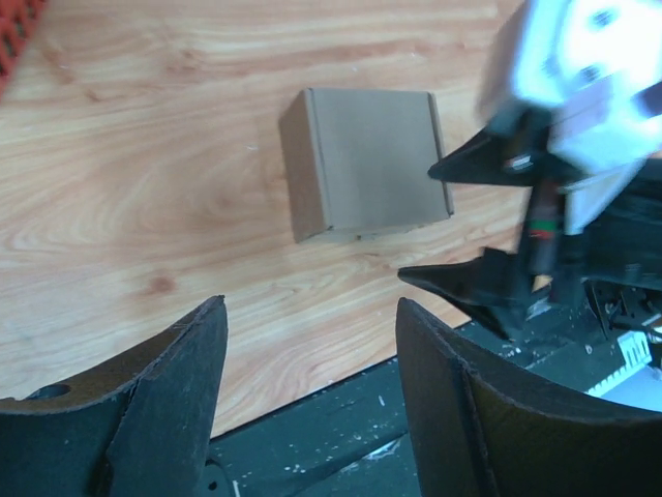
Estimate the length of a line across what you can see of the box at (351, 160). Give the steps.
Real span ≈ 12.3 cm
Opposite edges: (287, 169), (443, 149)
Apparent span = √((443 − 287)² + (169 − 149)²) = 157 px
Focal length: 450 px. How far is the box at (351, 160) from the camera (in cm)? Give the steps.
Depth = focal length × real span ÷ apparent span = 450 × 12.3 ÷ 157 = 35.3 cm
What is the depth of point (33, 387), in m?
0.282
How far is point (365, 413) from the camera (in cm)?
36.5
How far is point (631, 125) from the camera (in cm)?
11.3
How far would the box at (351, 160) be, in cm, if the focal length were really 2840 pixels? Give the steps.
Depth = focal length × real span ÷ apparent span = 2840 × 12.3 ÷ 157 = 222.5 cm
